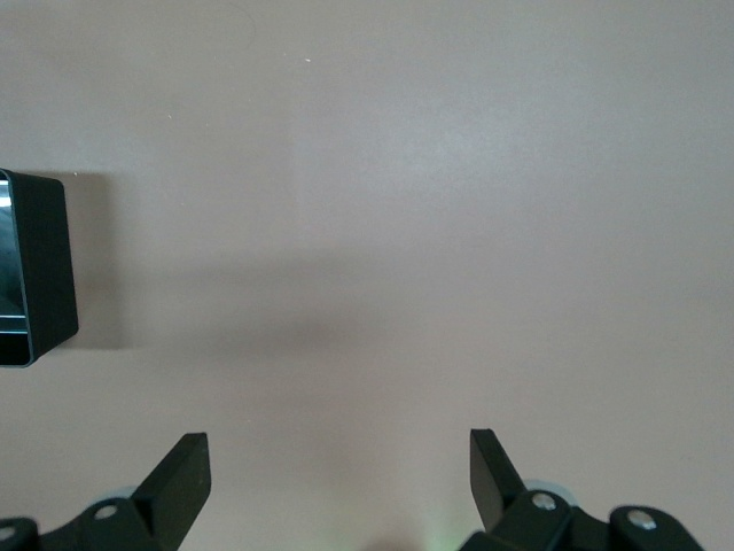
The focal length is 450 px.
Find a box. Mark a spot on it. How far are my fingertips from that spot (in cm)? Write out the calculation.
Where the fingertips would meet: at (340, 439), depth ≈ 16.4 cm
Box: at (40, 264), depth ≈ 55.5 cm
Ahead = object depth - fingertip depth = 55.5 - 16.4 = 39.1 cm
Right of the fingertips ≈ -40.5 cm
Down from the fingertips ≈ -7.6 cm
Straight-line distance = sqrt(ahead^2 + right^2 + down^2) = sqrt(39.1^2 + (-40.5)^2 + (-7.6)^2) = 56.8 cm
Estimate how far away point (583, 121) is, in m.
0.578
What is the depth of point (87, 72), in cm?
58.0
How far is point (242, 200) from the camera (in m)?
0.607
